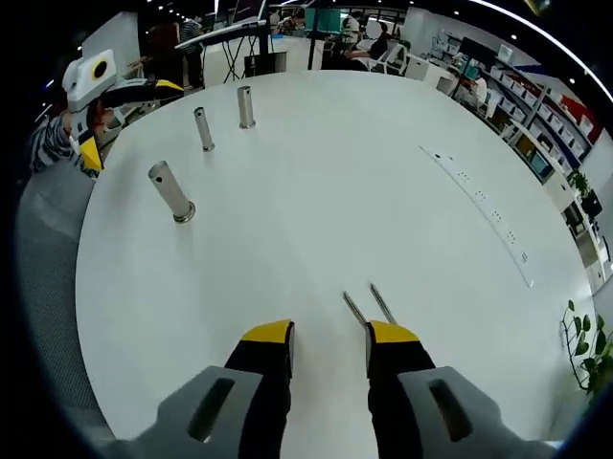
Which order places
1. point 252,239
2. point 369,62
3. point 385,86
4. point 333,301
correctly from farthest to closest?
point 369,62
point 385,86
point 252,239
point 333,301

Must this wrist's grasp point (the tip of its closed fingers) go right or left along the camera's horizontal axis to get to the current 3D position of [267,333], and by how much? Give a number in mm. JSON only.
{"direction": "left", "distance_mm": 30}

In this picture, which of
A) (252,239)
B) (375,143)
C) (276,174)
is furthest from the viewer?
(375,143)

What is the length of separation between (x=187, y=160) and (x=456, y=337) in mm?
365

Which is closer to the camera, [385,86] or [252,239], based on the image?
[252,239]

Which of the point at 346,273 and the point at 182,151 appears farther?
the point at 182,151

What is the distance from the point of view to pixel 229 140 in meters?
0.24

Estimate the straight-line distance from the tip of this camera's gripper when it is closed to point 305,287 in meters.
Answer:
0.04

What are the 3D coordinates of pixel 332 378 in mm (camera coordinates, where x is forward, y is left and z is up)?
(117, -10, -102)

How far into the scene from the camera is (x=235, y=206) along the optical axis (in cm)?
18.4

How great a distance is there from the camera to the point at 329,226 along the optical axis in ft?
0.60

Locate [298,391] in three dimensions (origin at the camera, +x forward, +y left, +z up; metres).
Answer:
(0.110, 0.014, -0.110)

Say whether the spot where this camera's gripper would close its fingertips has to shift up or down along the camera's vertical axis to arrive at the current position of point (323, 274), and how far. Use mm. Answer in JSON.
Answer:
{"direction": "up", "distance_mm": 30}

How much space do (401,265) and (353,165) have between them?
0.422 feet

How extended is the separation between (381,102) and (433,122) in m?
0.13

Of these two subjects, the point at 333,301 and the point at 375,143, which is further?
the point at 375,143

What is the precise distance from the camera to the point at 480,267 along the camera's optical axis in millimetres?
175

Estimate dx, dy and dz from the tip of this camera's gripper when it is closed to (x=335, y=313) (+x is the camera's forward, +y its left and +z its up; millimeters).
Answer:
(18, -9, 3)

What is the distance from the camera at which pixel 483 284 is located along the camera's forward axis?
164 mm

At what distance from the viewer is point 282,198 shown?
0.635 feet

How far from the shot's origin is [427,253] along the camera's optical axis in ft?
0.58

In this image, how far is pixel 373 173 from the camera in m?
0.23

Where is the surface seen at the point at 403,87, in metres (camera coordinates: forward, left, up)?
(0.492, -0.277, 0.479)

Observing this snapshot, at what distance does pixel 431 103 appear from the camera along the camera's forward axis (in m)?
0.45

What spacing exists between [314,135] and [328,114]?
0.08m

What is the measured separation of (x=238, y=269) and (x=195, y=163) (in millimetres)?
162

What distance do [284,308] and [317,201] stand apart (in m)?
0.10
